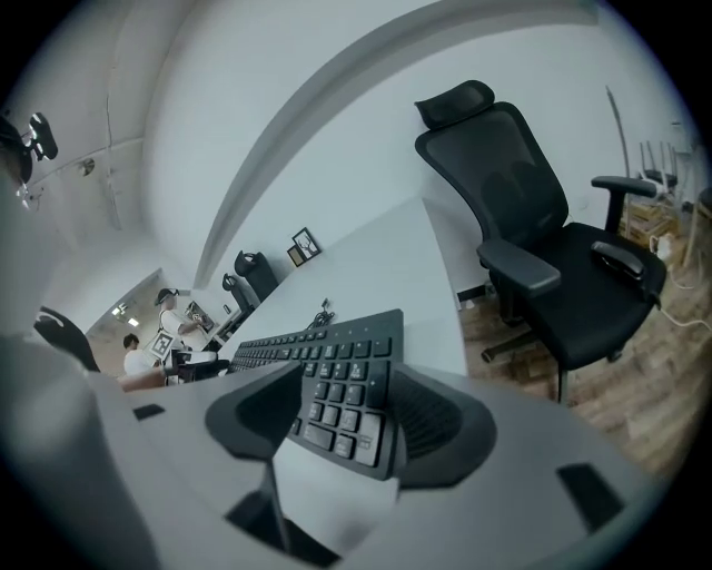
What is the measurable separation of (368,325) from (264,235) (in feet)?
4.197

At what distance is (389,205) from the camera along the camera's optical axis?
0.796m

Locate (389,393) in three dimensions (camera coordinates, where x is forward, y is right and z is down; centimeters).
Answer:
(11.1, 2.7, 8.3)

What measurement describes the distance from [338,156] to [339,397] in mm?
937

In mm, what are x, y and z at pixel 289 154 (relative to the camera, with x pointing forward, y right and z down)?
(765, -352, -706)

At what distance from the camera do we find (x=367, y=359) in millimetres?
128

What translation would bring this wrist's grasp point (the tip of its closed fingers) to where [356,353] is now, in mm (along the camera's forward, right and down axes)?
(30, 9, 8)

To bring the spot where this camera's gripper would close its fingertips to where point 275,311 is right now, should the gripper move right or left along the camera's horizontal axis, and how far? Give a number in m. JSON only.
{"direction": "left", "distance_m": 0.274}

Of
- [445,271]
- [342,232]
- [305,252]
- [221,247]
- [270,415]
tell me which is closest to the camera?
[270,415]

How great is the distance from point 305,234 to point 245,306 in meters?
1.107

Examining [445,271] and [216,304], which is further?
[216,304]

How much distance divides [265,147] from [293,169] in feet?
0.670

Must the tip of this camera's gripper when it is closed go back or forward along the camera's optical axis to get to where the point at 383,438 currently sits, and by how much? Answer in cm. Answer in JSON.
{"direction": "back", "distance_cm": 2.7}

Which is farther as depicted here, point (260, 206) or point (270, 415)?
point (260, 206)

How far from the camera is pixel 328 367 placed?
0.145 m

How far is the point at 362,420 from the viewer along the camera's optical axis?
0.092 meters

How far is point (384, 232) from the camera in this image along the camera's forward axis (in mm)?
539

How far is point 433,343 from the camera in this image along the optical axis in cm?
13.8

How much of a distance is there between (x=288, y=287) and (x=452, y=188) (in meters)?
0.904

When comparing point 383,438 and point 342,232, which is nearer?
point 383,438

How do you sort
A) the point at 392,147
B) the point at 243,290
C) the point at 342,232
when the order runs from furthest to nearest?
the point at 243,290 > the point at 342,232 > the point at 392,147

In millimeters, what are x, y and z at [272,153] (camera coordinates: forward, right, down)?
(771, -468, -741)

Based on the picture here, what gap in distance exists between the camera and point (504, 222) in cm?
45.9

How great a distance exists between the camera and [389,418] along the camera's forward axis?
96 millimetres

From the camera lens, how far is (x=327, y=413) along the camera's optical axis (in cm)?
11.5

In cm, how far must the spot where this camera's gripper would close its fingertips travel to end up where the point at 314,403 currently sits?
6.9

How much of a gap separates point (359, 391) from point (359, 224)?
0.886 meters
